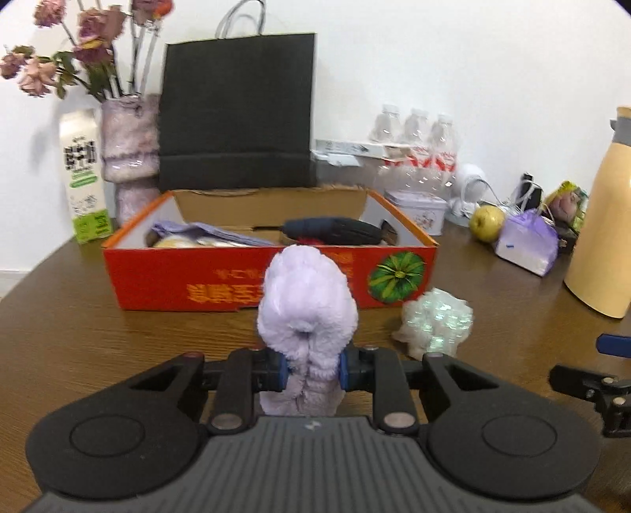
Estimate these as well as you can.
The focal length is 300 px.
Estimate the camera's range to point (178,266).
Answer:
It's about 0.244 meters away.
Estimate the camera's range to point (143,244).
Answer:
It's about 0.309 meters away.
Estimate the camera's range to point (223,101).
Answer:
It's about 0.395 meters away.
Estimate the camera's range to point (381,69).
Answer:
It's about 0.484 meters away.
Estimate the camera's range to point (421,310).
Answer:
It's about 0.217 meters away.
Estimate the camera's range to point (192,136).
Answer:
It's about 0.413 meters away.
